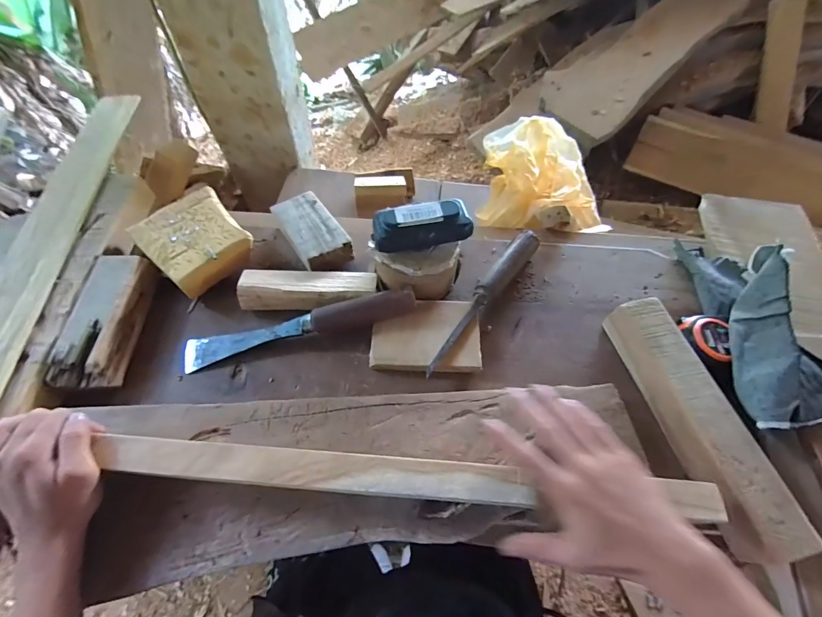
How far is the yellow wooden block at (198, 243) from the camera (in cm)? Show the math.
Endpoints: (156, 266), (231, 215)
Physical size ~ 11.5 cm
Apparent size = sqrt((231 - 156)**2 + (266 - 215)**2) = 91 px
Focal length ~ 370 px
Distance from the camera = focal length * physical size / apparent size = 370 * 11.5 / 91 = 46.8 cm
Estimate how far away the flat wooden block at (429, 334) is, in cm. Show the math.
Endpoints: (371, 336), (480, 336)
Physical size ~ 12.5 cm
Apparent size = 480 - 371 = 109 px
Distance from the camera = focal length * physical size / apparent size = 370 * 12.5 / 109 = 42.4 cm
